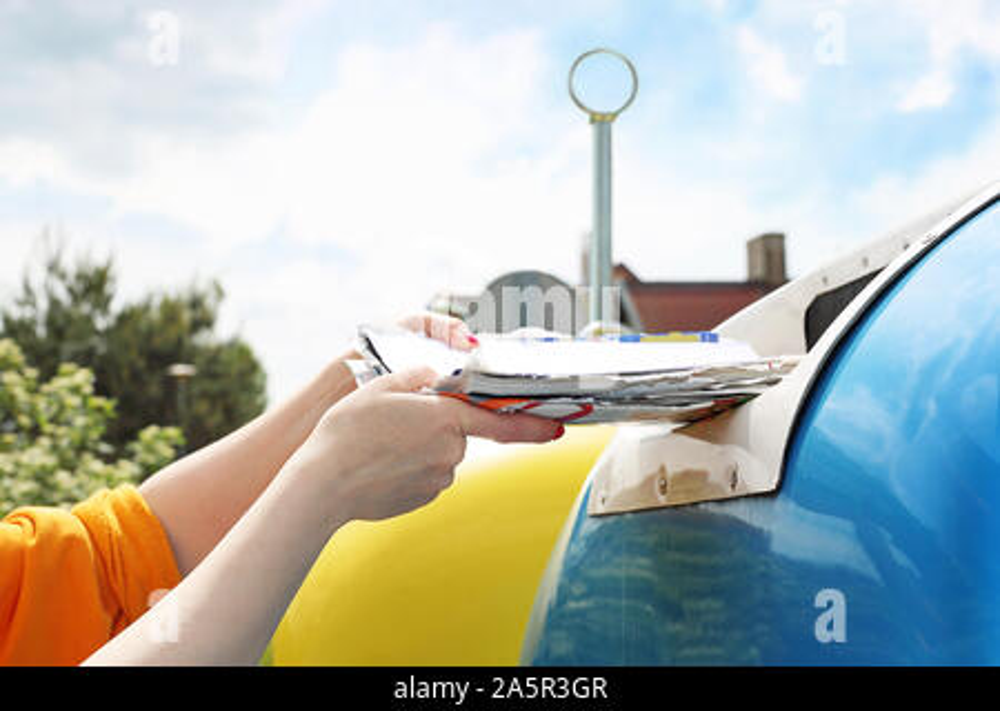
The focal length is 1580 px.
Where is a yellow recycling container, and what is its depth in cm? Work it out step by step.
Position in the image: (443, 565)
Edges: (274, 663), (612, 432)
Apparent size = √((612 - 274)² + (663 - 432)²) = 409 px
Real size ≈ 70.0 cm
Distance from the camera = focal length · real size / apparent size = 1580 · 70.0 / 409 = 270.4 cm
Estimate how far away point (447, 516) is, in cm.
272.1
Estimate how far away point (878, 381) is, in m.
1.86
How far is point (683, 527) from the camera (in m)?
2.12
